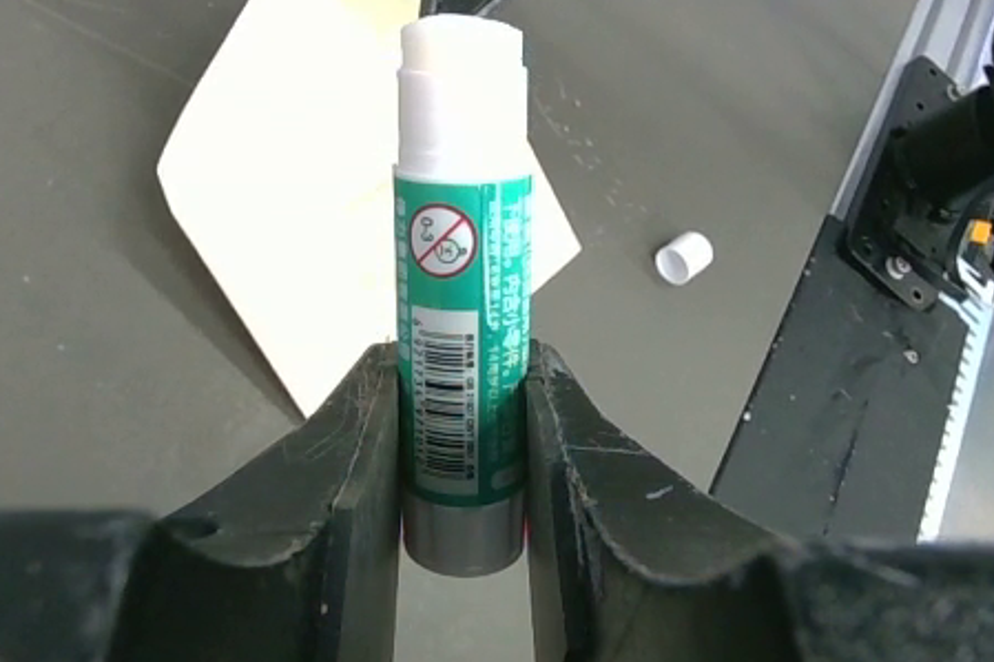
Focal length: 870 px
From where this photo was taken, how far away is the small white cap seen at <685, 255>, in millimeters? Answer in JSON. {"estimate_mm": 423}
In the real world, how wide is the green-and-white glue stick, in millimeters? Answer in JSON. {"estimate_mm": 19}
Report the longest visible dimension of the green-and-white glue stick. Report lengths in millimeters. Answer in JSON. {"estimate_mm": 79}
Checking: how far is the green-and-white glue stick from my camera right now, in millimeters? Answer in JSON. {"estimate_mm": 114}
